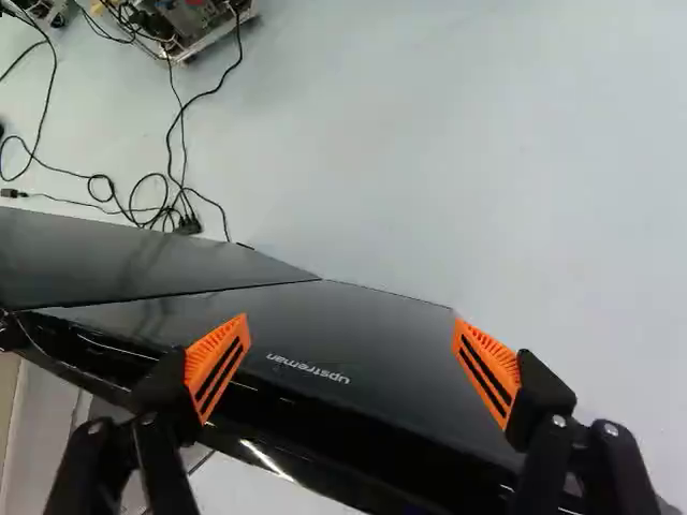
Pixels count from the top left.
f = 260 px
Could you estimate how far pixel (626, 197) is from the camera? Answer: 0.784 meters
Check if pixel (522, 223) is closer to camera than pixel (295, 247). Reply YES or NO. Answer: YES
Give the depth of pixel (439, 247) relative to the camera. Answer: 0.908 meters
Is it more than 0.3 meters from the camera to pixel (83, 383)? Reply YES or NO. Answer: NO
